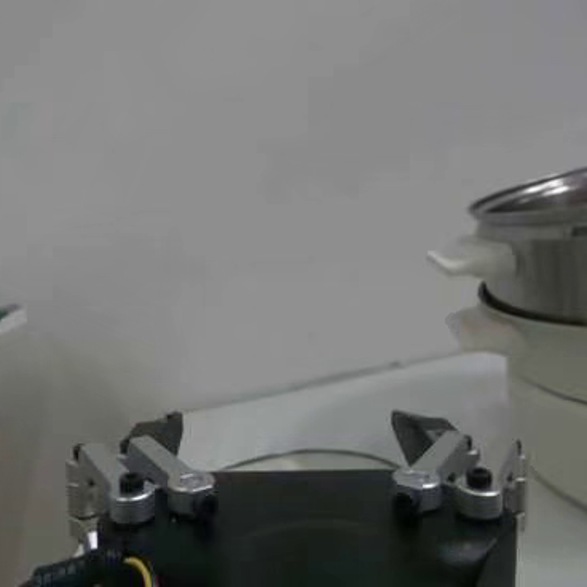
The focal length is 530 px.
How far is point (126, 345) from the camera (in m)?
0.747
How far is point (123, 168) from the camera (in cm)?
69.6
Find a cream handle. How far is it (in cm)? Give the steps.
Pixel: (477, 257)
Edge pixels: (430, 252), (515, 261)
Span in pixels = √((515 − 430)² + (261 − 252)²) = 85 px
Actual span ≈ 6.5 cm
Distance = focal length × actual span / span in pixels = 530 × 6.5 / 85 = 40.5 cm
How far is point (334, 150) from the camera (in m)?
0.673
